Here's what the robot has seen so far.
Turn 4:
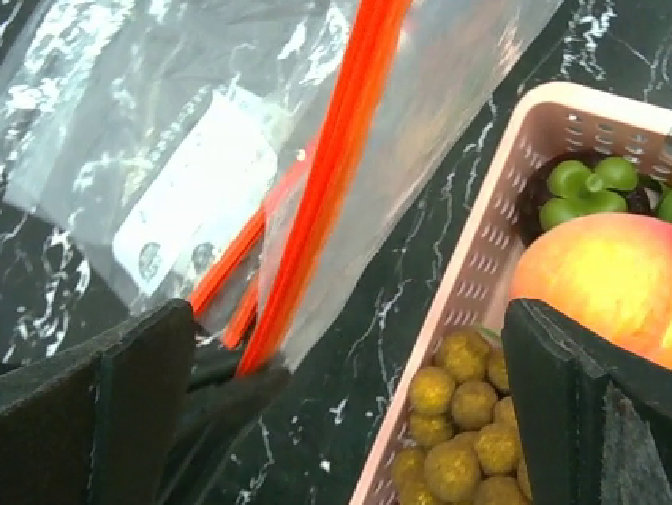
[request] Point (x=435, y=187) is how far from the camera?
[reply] 37.2cm
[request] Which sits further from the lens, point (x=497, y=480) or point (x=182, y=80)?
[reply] point (x=182, y=80)
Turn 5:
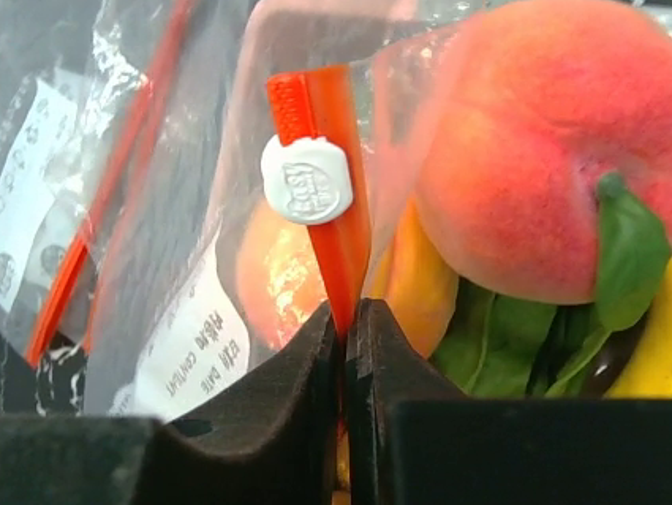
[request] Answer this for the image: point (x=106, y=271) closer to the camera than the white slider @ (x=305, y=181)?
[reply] no
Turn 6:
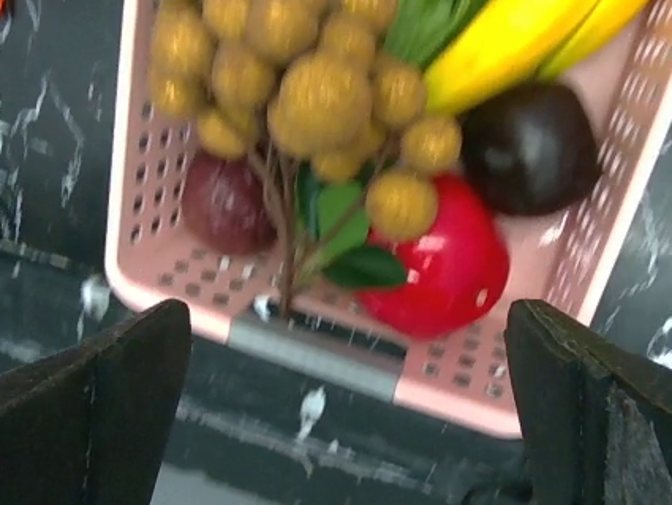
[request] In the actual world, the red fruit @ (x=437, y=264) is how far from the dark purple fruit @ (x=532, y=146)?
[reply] 6.1cm
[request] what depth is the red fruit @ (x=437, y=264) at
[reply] 25.6cm
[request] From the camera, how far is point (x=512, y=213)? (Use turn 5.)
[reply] 13.0cm
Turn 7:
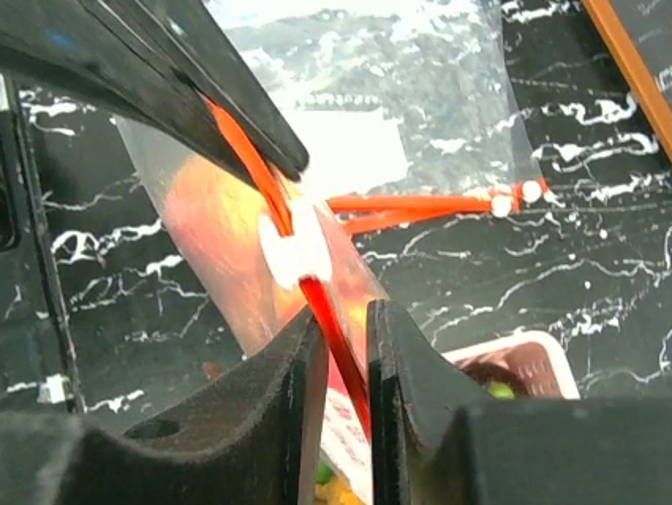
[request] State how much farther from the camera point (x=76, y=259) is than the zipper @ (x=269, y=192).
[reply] 40.6cm
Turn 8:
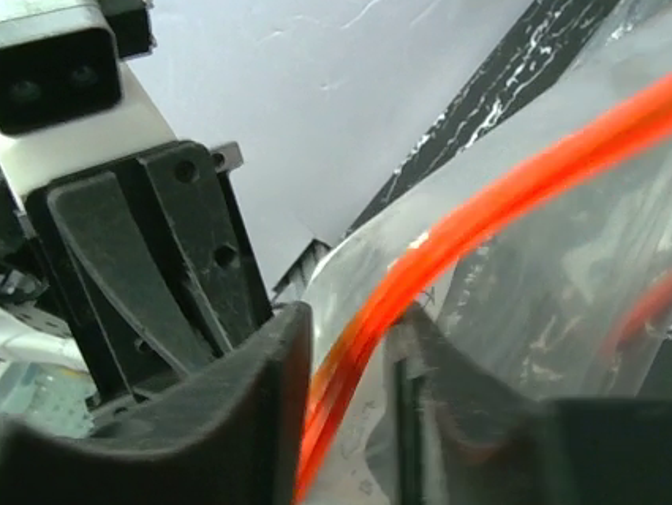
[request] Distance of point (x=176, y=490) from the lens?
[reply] 5.4cm
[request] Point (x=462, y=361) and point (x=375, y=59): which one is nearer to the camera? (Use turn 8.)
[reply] point (x=462, y=361)
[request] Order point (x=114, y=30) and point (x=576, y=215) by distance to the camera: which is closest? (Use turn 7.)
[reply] point (x=114, y=30)
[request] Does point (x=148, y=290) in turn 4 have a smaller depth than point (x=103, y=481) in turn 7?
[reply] no
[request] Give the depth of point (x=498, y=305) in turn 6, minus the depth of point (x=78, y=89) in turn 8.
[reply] 10.9cm
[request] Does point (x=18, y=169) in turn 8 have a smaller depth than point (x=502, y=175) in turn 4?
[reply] yes
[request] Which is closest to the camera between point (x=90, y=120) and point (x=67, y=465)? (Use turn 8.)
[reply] point (x=67, y=465)
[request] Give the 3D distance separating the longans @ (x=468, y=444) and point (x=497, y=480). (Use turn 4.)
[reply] 1.8cm
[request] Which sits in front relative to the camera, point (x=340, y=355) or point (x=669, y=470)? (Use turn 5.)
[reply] point (x=669, y=470)
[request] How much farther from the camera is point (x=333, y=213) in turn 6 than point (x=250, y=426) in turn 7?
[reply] 19.1cm
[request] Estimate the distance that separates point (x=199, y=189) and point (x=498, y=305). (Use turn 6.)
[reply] 16.0cm
